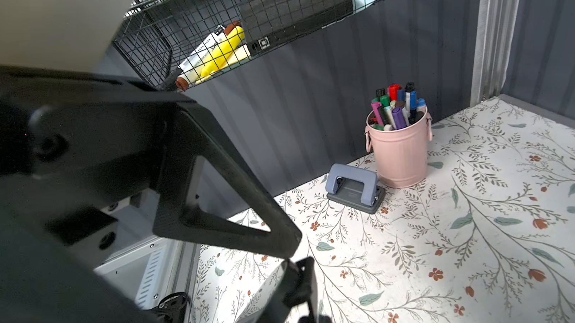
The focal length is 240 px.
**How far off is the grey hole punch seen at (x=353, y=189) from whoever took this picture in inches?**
17.8

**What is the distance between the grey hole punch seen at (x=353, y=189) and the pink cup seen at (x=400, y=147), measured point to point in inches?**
4.5

